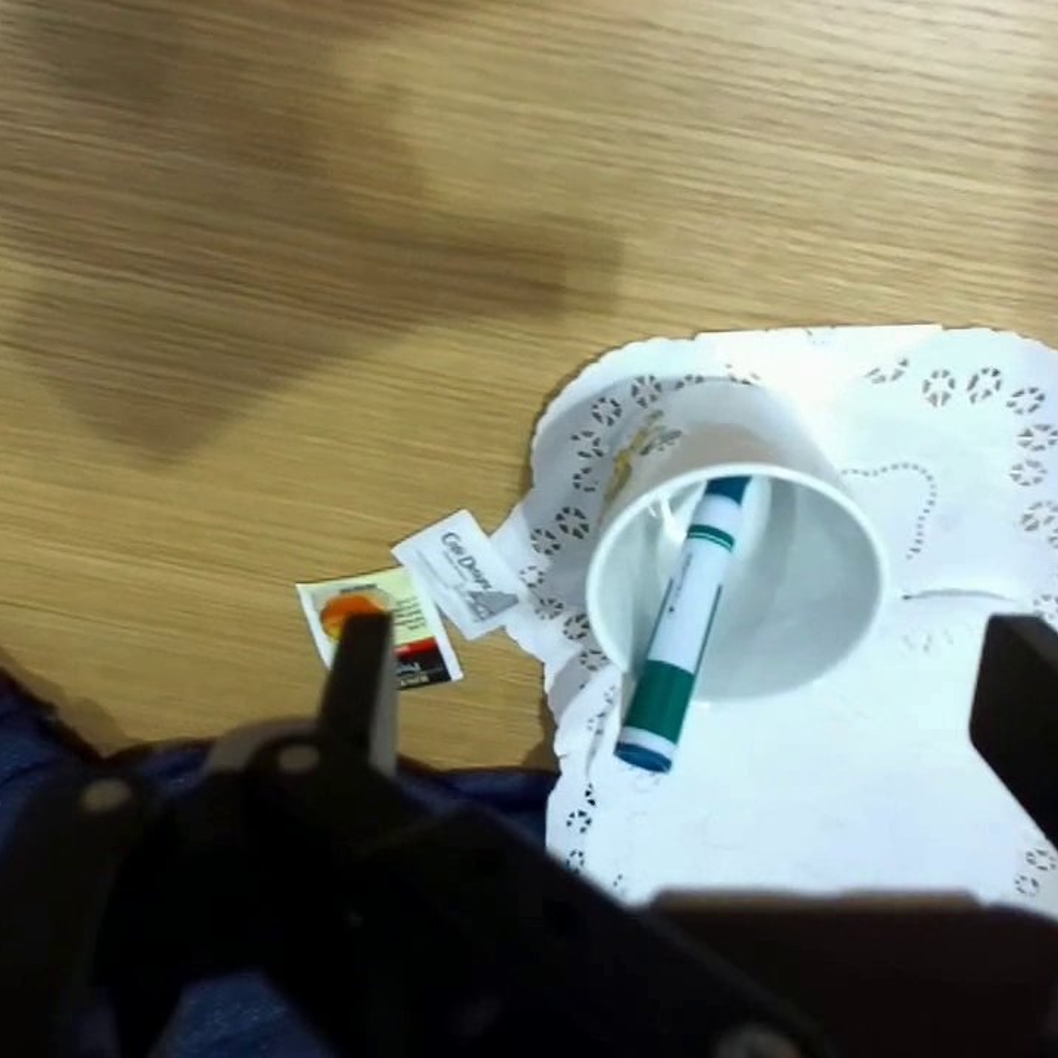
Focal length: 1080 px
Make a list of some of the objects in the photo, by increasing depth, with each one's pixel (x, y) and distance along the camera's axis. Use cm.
1. green marker: [661, 695]; 34.8 cm
2. white cup: [808, 578]; 38.5 cm

